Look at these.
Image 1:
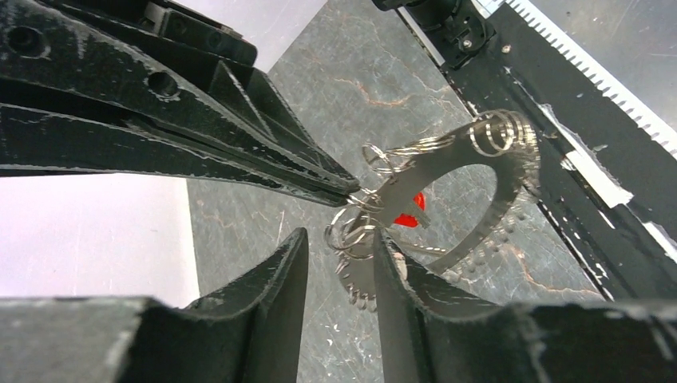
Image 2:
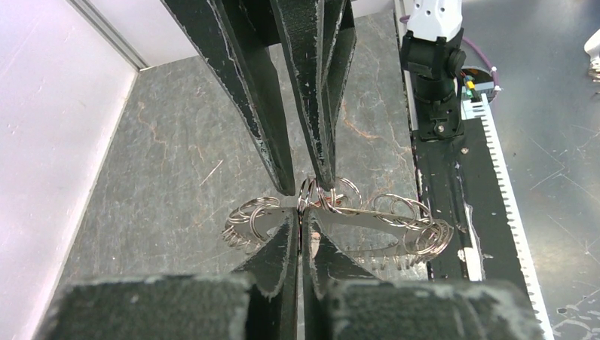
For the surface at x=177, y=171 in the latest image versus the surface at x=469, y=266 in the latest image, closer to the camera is the surface at x=469, y=266 in the latest image.
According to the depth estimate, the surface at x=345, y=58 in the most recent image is 15.2 centimetres from the camera.
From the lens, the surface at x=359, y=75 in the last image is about 66.6 centimetres away.
